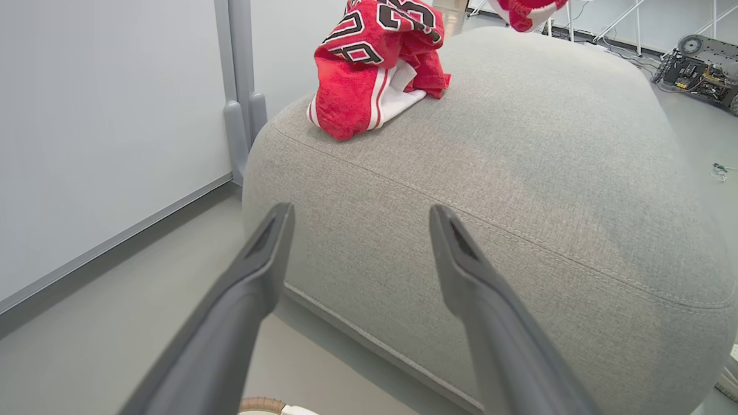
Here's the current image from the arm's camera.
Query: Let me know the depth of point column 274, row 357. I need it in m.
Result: 0.509 m or so.
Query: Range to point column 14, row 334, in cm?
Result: Around 46.0 cm.
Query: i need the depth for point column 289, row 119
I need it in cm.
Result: Its depth is about 41.6 cm.
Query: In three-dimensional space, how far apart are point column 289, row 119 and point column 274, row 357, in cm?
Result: 35.6 cm or so.
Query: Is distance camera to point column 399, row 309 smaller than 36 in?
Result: Yes.
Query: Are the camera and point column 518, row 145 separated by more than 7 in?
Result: Yes.
